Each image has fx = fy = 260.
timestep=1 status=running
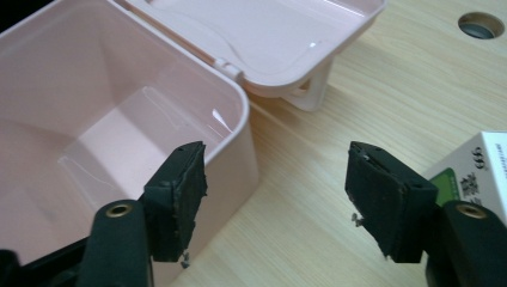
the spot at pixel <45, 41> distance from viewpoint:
230 millimeters
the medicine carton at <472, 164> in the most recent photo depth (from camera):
171 millimeters
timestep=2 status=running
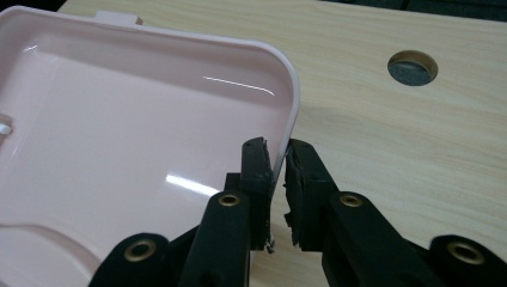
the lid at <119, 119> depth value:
193 millimeters
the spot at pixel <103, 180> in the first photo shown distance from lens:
281 millimeters
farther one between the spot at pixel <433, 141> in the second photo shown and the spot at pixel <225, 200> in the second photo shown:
the spot at pixel <433, 141> in the second photo shown
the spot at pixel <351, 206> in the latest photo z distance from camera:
69 millimeters
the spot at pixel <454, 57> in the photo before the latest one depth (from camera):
304 millimeters
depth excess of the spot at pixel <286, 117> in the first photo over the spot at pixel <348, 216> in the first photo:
53 millimeters
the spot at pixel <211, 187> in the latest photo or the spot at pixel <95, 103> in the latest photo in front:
the spot at pixel <211, 187> in the latest photo
